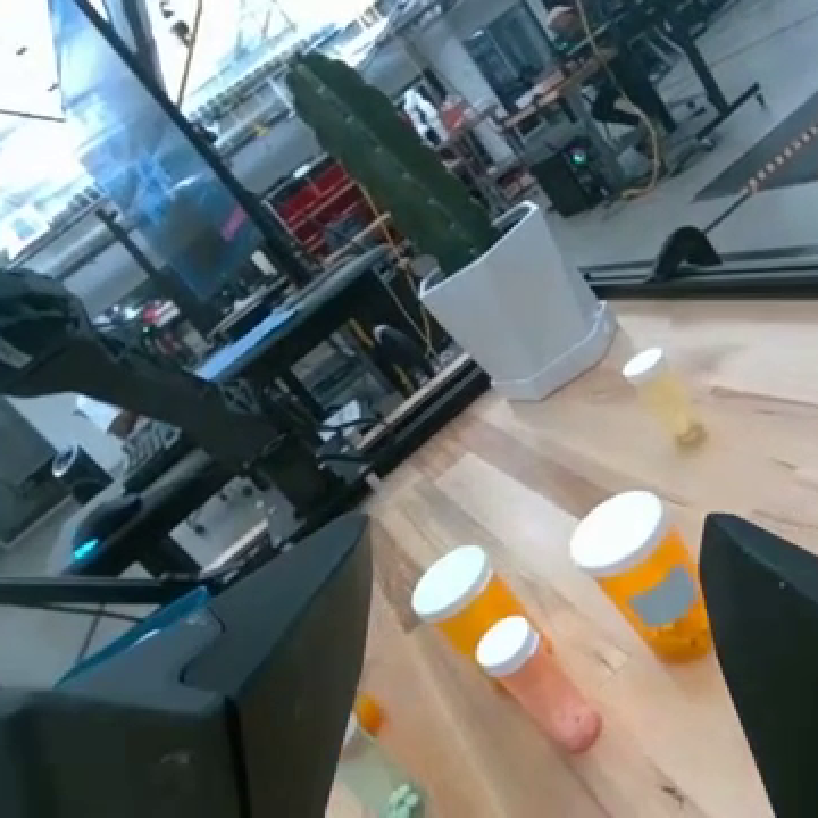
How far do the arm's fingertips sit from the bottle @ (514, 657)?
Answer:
20.6 cm in a straight line.
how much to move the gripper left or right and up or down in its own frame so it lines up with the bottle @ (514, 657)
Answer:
Move 1.1 cm to the right and 14.3 cm down.
